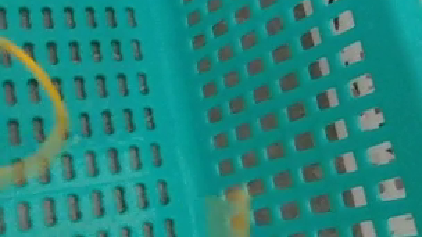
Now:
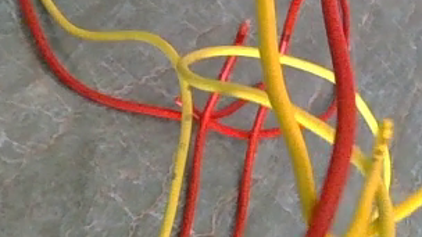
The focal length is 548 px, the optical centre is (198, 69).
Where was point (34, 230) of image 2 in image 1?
out of view
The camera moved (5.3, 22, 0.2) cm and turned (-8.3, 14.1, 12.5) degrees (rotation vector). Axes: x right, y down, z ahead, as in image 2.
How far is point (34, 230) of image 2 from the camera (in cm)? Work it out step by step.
In image 1: out of view, so can't triangulate
Depth ≈ 16.2 cm
